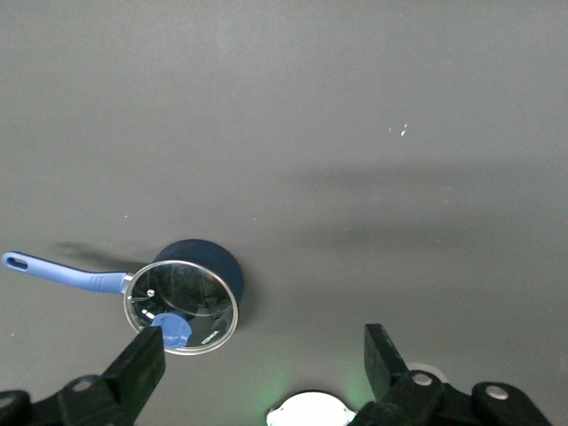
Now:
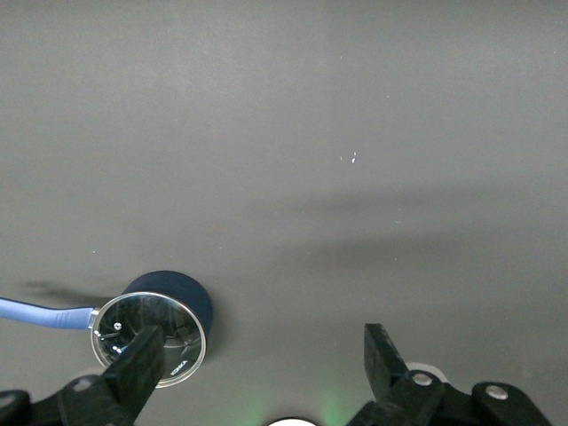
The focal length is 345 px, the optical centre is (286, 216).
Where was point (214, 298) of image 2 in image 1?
[245, 269]
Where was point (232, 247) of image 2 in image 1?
[267, 218]
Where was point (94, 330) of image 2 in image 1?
[127, 296]
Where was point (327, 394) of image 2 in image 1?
[353, 370]
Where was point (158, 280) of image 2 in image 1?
[190, 248]
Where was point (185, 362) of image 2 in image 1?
[216, 332]
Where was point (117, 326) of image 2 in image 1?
[150, 293]
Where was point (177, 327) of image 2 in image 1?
[206, 296]
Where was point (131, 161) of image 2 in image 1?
[167, 123]
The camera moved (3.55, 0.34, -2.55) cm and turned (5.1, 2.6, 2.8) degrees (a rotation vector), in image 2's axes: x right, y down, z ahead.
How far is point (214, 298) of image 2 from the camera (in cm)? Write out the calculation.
In image 1: (245, 269)
Lens distortion: small
Corrected for the turn = (245, 269) rotated by (-5.1, -2.6, -2.8) degrees = (232, 304)
Parallax in x = 232 - 214 = 18 px
Pixels from centre = 232 - 286 = -54 px
Depth = (focal length * move right - pixels from centre * move ahead) / parallax = (345 * 3.55 - (-54) * (-2.55)) / 18 = (1224.75 - 137.7) / 18 = 1087.05 / 18 = 60.4 cm
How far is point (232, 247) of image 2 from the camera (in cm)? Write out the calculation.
In image 1: (267, 218)
Lens distortion: small
Corrected for the turn = (267, 218) rotated by (-5.1, -2.6, -2.8) degrees = (252, 250)
Parallax in x = 252 - 232 = 20 px
Pixels from centre = 252 - 286 = -34 px
Depth = (focal length * move right - pixels from centre * move ahead) / parallax = (345 * 3.55 - (-34) * (-2.55)) / 20 = (1224.75 - 86.7) / 20 = 1138.05 / 20 = 56.9 cm
